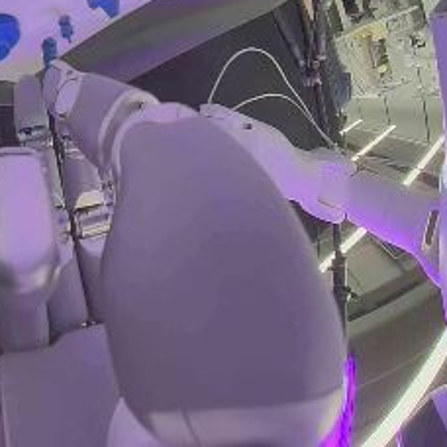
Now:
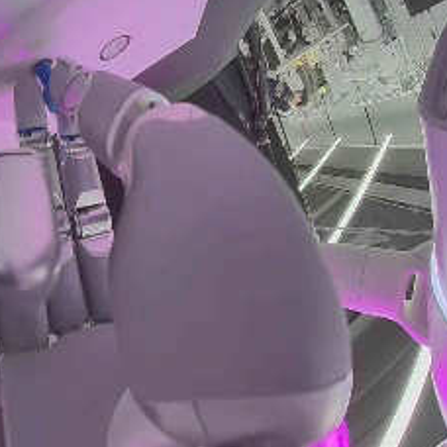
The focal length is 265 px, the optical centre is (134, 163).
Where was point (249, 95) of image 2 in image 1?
[306, 33]
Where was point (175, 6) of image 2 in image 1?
out of view
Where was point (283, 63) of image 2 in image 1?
[346, 31]
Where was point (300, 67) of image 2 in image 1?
[363, 39]
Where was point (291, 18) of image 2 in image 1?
out of view
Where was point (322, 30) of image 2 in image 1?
[391, 6]
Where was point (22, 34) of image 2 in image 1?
out of view
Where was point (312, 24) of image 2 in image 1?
out of view
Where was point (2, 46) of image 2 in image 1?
out of view
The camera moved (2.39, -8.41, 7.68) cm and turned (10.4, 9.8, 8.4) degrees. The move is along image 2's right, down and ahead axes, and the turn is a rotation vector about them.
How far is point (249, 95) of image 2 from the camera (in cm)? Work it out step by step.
In image 1: (306, 33)
Lens distortion: too large to triangulate
Depth ≈ 69.1 cm
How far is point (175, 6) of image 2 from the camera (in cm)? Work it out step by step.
In image 1: out of view, so can't triangulate
Depth ≈ 17.0 cm
